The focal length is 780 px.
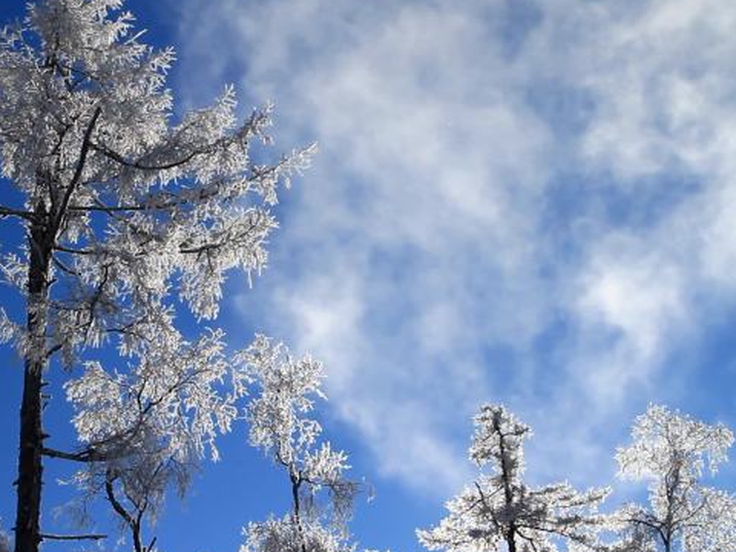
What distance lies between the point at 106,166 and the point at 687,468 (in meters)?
20.4

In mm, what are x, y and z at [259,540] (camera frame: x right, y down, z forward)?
(-2582, 6317, 18403)

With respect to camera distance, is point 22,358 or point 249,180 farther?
point 249,180

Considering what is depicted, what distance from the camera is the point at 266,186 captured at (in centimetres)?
962

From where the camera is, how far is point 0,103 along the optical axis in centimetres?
857

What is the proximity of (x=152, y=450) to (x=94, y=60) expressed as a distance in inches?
187

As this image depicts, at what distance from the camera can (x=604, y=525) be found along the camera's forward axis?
65.3ft

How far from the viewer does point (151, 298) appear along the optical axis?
910cm

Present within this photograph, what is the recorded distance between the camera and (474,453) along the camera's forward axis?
66.6 ft

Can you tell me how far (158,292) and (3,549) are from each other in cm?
524

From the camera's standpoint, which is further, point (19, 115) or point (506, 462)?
point (506, 462)

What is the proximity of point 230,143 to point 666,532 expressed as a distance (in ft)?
62.9

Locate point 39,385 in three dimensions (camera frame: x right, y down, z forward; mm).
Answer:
(-3828, 1278, 8803)

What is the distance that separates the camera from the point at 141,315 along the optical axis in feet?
29.8

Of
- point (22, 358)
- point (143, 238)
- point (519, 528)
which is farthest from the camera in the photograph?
point (519, 528)

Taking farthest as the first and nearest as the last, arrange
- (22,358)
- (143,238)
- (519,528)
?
(519,528)
(143,238)
(22,358)

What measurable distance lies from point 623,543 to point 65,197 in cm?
1773

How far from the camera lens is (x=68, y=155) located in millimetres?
9127

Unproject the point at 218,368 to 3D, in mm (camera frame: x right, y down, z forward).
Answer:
(-1910, 1186, 9817)

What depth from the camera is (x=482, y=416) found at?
20446 millimetres

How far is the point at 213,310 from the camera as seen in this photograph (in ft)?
32.1

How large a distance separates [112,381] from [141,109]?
3.50m

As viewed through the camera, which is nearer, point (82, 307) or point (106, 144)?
point (82, 307)
